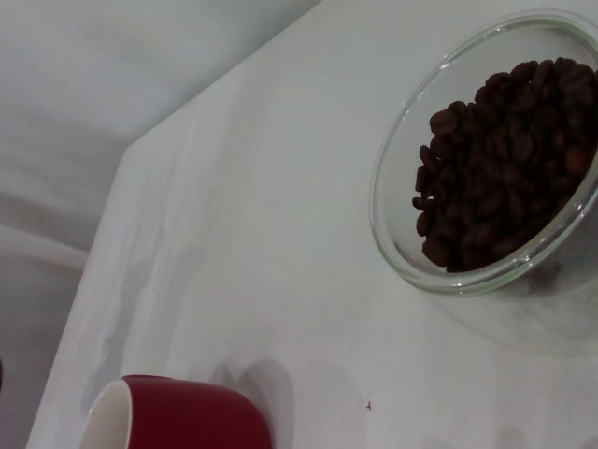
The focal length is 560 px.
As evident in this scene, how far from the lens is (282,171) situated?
408 millimetres

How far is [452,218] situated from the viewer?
18.2 cm

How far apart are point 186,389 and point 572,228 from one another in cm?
23.9

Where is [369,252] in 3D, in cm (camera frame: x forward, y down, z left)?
(29.7, 1.4, -3.4)

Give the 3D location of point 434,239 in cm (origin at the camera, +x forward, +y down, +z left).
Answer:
(18.4, 0.5, -4.2)

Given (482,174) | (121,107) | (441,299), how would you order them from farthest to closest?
(121,107) > (441,299) > (482,174)

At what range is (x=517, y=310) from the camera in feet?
0.702

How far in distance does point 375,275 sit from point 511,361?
0.297ft

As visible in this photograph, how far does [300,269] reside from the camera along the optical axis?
0.345 m

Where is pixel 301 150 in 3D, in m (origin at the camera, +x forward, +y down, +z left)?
(0.396, -0.053, 0.003)

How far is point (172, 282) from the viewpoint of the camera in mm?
510

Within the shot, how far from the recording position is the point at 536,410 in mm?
196

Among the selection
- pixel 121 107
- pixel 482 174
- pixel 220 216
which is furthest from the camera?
pixel 121 107

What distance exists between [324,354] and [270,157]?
0.602 feet

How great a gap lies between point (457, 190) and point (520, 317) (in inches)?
2.41

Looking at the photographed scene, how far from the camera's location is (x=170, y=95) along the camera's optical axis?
0.680 m

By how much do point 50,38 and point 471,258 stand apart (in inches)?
23.44

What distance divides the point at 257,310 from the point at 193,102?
348 millimetres

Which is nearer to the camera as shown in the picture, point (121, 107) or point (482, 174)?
point (482, 174)

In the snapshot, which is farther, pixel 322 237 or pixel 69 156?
pixel 69 156

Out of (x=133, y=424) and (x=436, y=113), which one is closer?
(x=436, y=113)

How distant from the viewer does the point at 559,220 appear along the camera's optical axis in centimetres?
13.4

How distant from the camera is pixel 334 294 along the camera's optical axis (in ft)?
1.015
